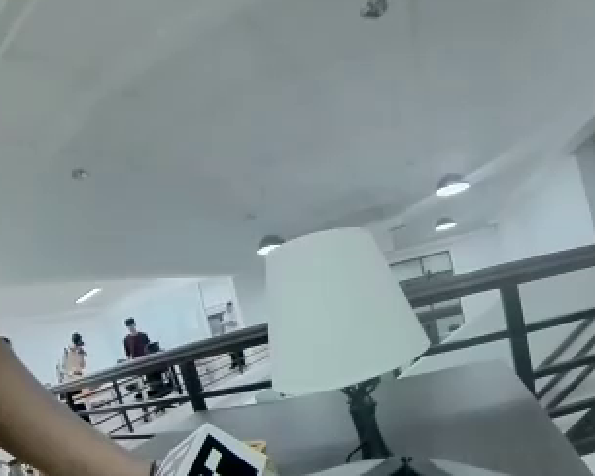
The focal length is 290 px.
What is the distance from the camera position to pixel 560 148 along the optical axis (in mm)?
2387

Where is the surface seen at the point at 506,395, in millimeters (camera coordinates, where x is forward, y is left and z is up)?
(436, -416, -316)

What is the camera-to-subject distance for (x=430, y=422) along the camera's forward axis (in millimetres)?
460

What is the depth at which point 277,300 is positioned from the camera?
0.367m

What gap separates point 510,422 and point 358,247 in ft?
1.343

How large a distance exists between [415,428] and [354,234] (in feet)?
1.378

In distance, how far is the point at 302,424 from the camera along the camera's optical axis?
2.316ft

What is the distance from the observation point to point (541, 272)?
0.736 meters

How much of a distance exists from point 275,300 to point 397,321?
6.09 inches

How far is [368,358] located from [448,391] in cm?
48.2

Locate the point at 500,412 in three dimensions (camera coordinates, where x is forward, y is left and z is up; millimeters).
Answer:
(384, -360, -317)

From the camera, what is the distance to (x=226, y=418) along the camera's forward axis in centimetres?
96.7

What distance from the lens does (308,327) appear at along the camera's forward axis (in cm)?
31.6

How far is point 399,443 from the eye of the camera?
0.427 metres

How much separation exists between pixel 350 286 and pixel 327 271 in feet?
0.103

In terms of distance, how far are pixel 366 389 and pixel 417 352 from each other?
0.113 metres

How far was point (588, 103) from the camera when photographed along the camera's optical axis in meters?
1.741

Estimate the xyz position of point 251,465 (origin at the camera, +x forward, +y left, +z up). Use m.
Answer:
(0.199, 0.050, -0.174)
